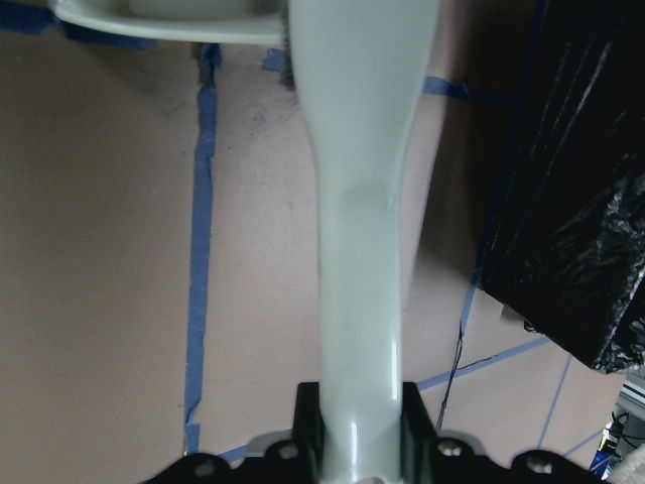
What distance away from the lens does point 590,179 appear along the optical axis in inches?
12.49

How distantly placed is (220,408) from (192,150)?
159mm

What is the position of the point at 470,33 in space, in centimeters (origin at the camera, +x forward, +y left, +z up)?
(29.7, -9.2, 13.4)

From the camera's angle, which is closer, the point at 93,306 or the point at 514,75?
the point at 93,306

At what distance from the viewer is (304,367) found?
1.038 ft

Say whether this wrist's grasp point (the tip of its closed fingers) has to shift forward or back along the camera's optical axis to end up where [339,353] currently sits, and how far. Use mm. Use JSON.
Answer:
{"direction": "back", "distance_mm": 19}

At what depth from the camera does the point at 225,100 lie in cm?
22.2

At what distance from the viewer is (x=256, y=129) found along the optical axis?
0.776 ft

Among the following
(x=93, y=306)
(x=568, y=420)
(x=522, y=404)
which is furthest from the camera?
(x=568, y=420)

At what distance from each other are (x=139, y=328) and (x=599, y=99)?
0.313 meters

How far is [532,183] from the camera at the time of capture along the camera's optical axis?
350 mm

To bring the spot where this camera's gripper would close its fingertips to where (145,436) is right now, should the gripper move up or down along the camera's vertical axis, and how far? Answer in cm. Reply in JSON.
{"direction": "down", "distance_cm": 5.0}

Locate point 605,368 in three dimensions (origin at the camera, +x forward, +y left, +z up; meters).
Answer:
(0.353, -0.212, -0.094)

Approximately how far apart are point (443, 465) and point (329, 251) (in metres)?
0.064

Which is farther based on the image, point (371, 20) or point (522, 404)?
point (522, 404)

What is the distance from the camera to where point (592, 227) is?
32.2 cm

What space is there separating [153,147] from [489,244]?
282mm

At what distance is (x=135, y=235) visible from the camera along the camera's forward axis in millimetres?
220

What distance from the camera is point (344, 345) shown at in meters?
0.141

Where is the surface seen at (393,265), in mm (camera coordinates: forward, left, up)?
(141, -21, -7)

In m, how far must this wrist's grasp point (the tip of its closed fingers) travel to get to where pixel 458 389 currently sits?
0.319

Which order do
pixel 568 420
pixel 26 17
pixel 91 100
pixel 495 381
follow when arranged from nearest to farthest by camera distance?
pixel 26 17
pixel 91 100
pixel 495 381
pixel 568 420

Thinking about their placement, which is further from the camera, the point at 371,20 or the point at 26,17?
the point at 26,17

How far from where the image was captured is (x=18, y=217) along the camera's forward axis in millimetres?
190

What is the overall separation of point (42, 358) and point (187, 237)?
0.281 ft

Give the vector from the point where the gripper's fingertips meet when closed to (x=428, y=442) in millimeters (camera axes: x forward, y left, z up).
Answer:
(-42, -14, 7)

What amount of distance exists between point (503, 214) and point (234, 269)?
228 mm
